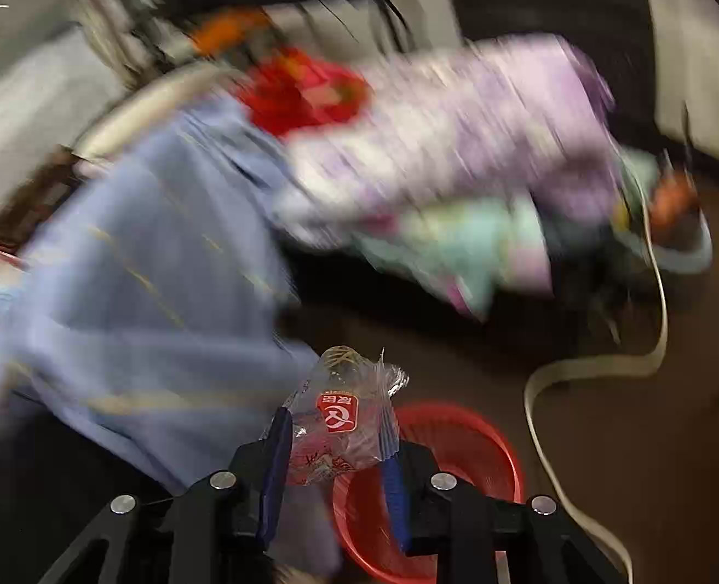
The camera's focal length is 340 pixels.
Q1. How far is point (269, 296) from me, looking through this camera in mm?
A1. It's about 482 millimetres away.

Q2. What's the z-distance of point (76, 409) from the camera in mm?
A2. I'd say 145 millimetres.

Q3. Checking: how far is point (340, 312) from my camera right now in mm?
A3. It's roughly 744 millimetres from the lens.

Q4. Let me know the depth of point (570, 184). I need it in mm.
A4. Maybe 288 millimetres.

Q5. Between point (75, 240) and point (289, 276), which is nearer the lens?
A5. The nearer one is point (75, 240).

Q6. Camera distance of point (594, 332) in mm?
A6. About 524 millimetres.

